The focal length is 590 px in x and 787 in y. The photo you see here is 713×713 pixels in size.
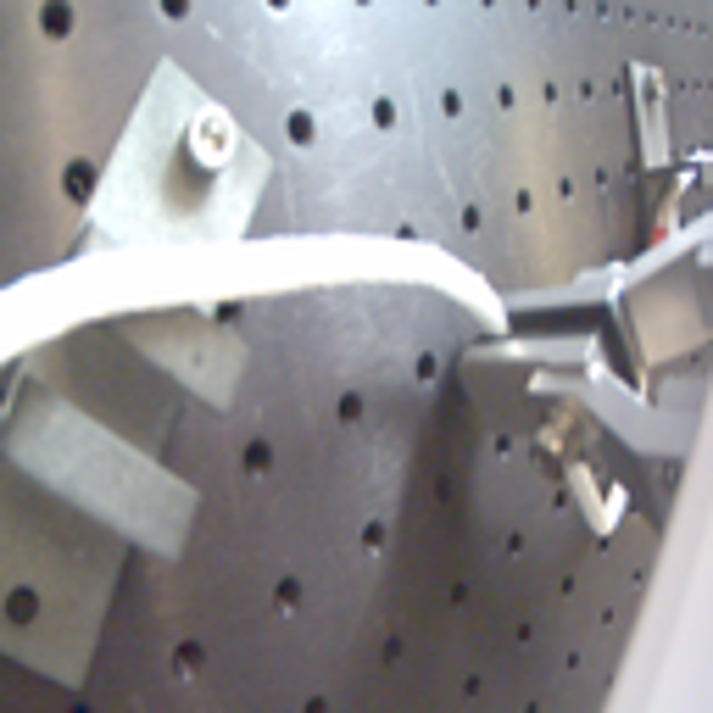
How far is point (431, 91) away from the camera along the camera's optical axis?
150mm

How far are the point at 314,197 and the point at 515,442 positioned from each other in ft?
0.273

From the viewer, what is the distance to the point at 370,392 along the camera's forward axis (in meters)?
0.138

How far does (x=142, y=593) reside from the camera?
0.346 ft

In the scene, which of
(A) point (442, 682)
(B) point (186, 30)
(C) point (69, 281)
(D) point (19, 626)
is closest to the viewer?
(C) point (69, 281)

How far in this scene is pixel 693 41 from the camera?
0.269 m

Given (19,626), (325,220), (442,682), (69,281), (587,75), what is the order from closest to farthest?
(69,281)
(19,626)
(325,220)
(442,682)
(587,75)

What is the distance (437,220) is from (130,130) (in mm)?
81

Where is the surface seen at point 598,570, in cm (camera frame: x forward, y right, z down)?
(20.2, 8.9, 5.9)

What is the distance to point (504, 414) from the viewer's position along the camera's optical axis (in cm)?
13.3

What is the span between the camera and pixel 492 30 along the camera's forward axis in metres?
0.165

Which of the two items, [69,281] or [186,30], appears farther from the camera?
[186,30]

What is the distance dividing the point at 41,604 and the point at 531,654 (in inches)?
5.85

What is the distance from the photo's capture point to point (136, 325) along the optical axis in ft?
0.258

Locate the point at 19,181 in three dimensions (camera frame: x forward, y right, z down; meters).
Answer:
(0.091, -0.061, -0.024)

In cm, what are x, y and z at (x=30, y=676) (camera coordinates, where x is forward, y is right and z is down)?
(9.2, -6.2, 4.4)

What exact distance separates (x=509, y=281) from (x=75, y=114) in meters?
0.122

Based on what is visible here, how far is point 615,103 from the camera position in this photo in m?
0.211

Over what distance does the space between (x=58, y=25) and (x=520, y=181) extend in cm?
13.2

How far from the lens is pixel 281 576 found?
124 mm

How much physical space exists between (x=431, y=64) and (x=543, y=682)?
0.503ft

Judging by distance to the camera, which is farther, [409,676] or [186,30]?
[409,676]

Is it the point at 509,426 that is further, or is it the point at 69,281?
the point at 509,426
